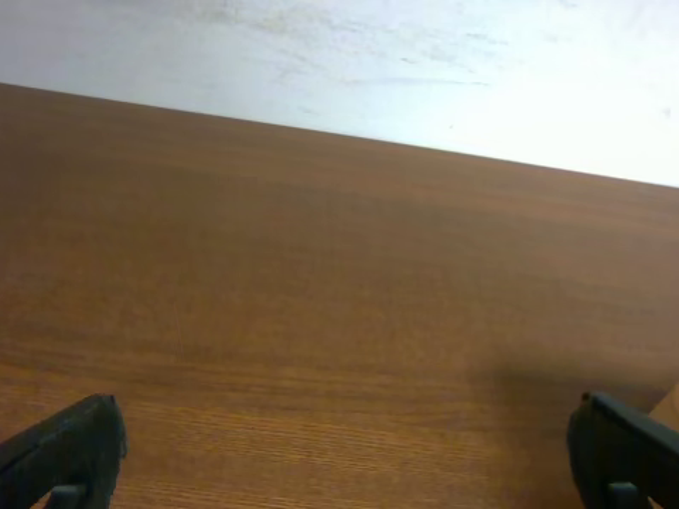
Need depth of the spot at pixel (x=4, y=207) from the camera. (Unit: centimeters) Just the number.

39.6

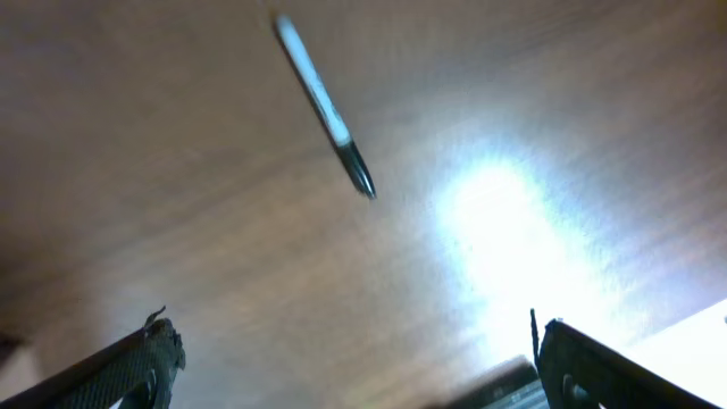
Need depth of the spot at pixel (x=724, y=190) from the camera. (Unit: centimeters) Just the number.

37.2

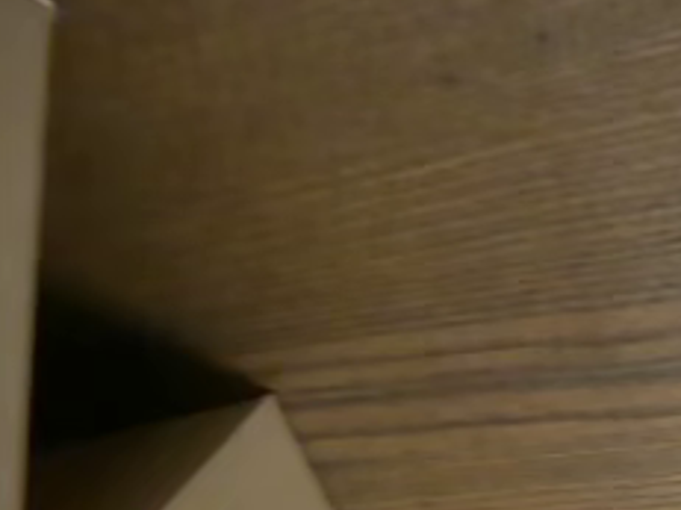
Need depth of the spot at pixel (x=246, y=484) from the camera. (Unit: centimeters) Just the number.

23.6

